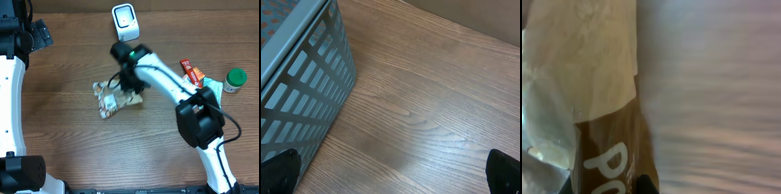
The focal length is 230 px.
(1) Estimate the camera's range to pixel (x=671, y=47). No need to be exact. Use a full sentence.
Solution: Pixel (x=671, y=47) has a depth from the camera of 115 millimeters.
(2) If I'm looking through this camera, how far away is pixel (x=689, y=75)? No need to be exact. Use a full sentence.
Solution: Seen from the camera, pixel (x=689, y=75) lies at a depth of 121 millimeters.
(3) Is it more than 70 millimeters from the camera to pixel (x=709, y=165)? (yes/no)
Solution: yes
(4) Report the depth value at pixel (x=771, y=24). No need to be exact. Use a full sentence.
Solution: The camera sees pixel (x=771, y=24) at a depth of 118 millimeters.
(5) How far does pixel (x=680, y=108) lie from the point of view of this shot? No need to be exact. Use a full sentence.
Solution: Pixel (x=680, y=108) lies at roughly 126 millimeters from the camera.
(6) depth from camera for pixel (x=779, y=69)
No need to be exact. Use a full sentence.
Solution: The z-distance from the camera to pixel (x=779, y=69) is 126 millimeters.
